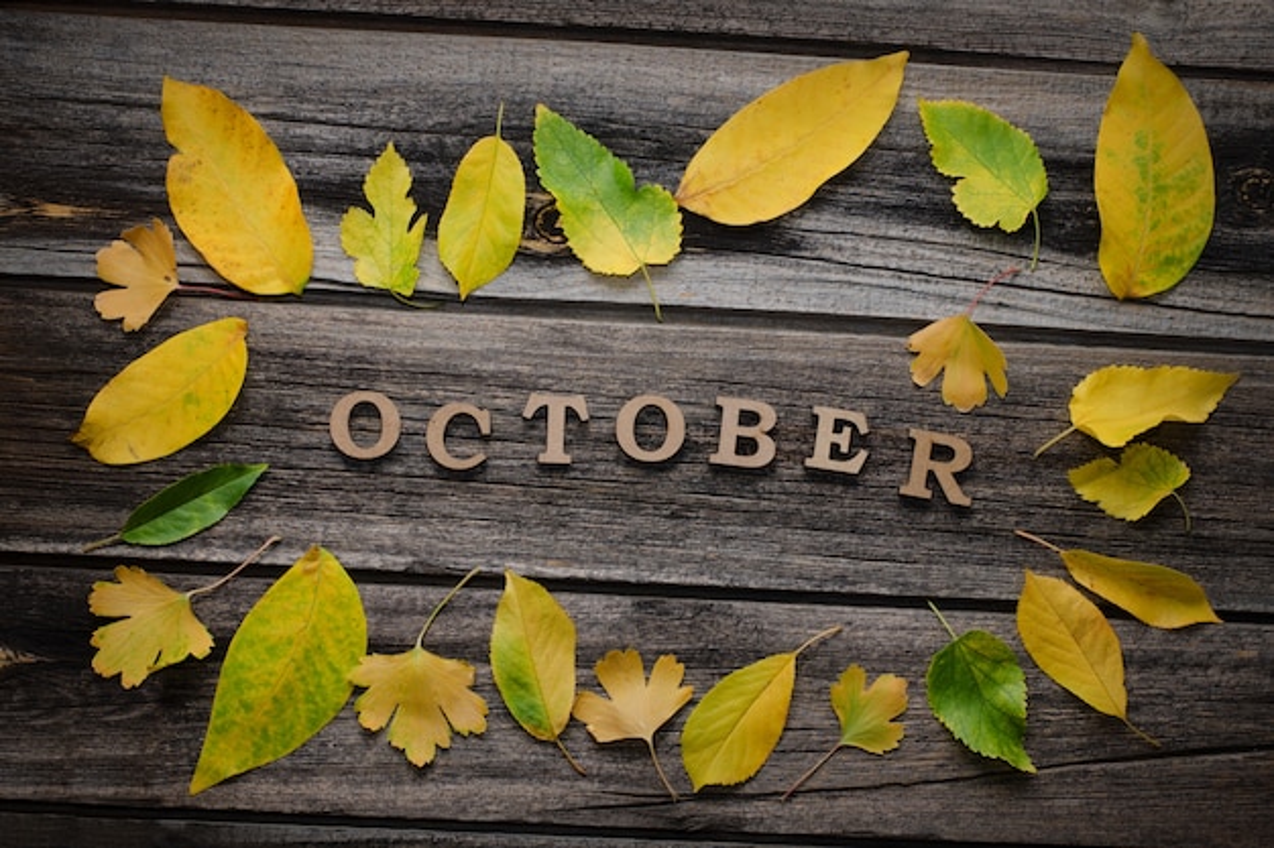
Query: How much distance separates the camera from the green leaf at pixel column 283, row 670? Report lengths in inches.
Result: I'd say 19.0 inches.
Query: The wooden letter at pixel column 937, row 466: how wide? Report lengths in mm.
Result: Something like 21 millimeters.
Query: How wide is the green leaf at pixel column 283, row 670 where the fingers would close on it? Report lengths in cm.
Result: Approximately 3.9 centimeters.
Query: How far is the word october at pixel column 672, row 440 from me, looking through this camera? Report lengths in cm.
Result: That's 49.2 centimeters.
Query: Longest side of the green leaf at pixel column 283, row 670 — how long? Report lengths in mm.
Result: 83 millimeters.
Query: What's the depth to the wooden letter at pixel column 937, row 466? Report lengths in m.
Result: Estimated at 0.493 meters.
